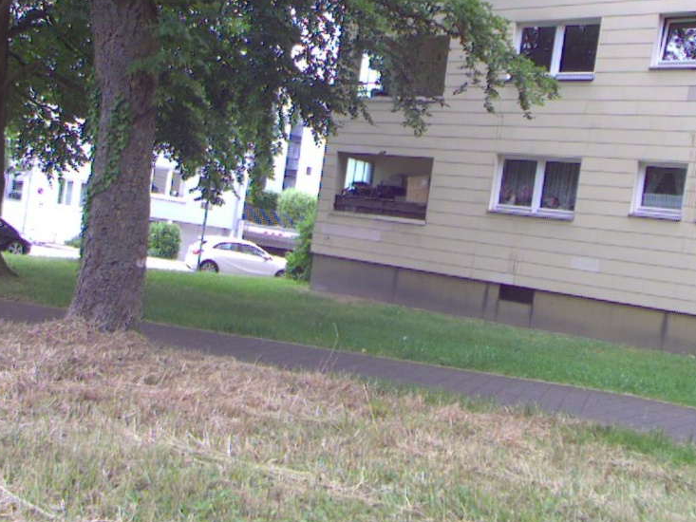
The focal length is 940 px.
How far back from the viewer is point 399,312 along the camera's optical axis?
60.6 ft

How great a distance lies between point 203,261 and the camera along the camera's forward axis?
32157mm

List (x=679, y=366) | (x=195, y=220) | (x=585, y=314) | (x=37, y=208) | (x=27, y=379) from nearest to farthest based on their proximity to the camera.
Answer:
1. (x=27, y=379)
2. (x=679, y=366)
3. (x=585, y=314)
4. (x=37, y=208)
5. (x=195, y=220)

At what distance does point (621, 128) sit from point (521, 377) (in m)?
8.27

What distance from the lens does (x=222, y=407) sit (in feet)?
19.8

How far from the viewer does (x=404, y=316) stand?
18.0 m

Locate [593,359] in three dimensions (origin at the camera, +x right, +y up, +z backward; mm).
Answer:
(3669, -1422, -14103)

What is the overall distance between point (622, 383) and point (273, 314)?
6489 mm

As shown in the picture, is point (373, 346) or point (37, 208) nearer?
point (373, 346)

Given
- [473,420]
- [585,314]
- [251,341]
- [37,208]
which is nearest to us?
[473,420]

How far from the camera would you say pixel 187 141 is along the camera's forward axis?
700 inches

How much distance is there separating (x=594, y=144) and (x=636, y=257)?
229cm

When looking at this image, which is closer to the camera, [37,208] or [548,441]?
[548,441]

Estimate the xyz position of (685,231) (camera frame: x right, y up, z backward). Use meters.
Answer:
(5.97, 0.50, -16.78)

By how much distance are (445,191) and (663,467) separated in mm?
14115

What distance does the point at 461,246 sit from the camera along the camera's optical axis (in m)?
19.9

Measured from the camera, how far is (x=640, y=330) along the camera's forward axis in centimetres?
1720

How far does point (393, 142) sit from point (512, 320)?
494 cm

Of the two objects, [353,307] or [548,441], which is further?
[353,307]

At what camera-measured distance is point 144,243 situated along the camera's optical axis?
7976mm

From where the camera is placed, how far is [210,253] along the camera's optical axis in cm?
3222

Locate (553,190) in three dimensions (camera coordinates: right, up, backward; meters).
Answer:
(4.15, 1.37, -19.12)

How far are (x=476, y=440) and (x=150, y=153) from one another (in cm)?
373
